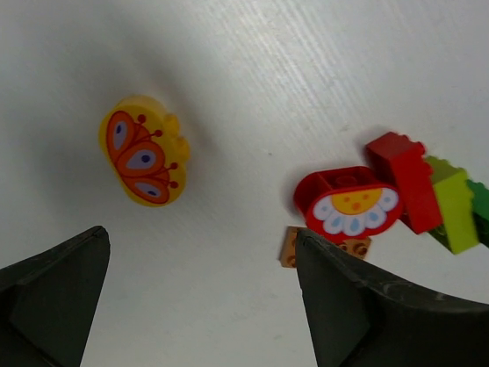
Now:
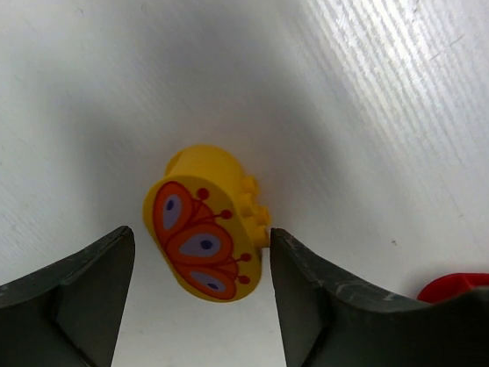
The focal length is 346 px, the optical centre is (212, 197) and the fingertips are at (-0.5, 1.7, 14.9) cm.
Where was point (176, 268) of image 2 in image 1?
[124, 181]
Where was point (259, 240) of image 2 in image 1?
[183, 155]
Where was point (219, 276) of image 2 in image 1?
[156, 183]
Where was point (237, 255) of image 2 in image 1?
[168, 164]
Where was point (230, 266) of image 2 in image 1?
[163, 174]
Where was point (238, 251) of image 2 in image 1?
[168, 162]
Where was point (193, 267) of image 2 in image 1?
[137, 178]
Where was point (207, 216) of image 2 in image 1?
[145, 136]
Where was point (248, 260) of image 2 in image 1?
[175, 168]
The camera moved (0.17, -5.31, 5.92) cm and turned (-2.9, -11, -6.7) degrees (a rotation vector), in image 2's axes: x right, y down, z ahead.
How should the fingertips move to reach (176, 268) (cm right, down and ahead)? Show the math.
In image 1: (124, 181)
Lens distortion: small
Corrected for the turn = (124, 181) rotated by (2.9, 11, 6.7) degrees = (195, 158)
Disparity in y = 158 - 268 = -110 px
Pixels from centre = 158 - 197 = -39 px
Depth = (focal length × move down - pixels from centre × move ahead) / disparity = (346 × (-5.31) - (-39) × 5.92) / (-110) = (-1837.26 - (-230.88)) / (-110) = -1606.38 / (-110) = 14.6 cm
Right of the camera = (x - centre x) × depth / focal length = (176 - 212) × 14.6 / 346 = -1.5 cm
Down from the camera = (y - centre y) × depth / focal length = (268 - 197) × 14.6 / 346 = 3.0 cm
Offset = (right, down, depth) - fingertips = (-1.5, 3.0, 14.6) - (-0.5, 1.7, 14.9) = (-1.0, 1.3, -0.3) cm
Would the fingertips close on that exact spot? yes
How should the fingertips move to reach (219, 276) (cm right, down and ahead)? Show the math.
In image 1: (156, 183)
Lens distortion: small
Corrected for the turn = (156, 183) rotated by (2.9, 11, 6.7) degrees = (226, 163)
Disparity in y = 163 - 276 = -113 px
Pixels from centre = 163 - 197 = -34 px
Depth = (focal length × move down - pixels from centre × move ahead) / disparity = (346 × (-5.31) - (-34) × 5.92) / (-113) = (-1837.26 - (-201.28)) / (-113) = -1635.98 / (-113) = 14.5 cm
Right of the camera = (x - centre x) × depth / focal length = (219 - 212) × 14.5 / 346 = 0.3 cm
Down from the camera = (y - centre y) × depth / focal length = (276 - 197) × 14.5 / 346 = 3.3 cm
Offset = (right, down, depth) - fingertips = (0.3, 3.3, 14.5) - (-0.5, 1.7, 14.9) = (0.8, 1.6, -0.4) cm
Would the fingertips close on that exact spot? yes
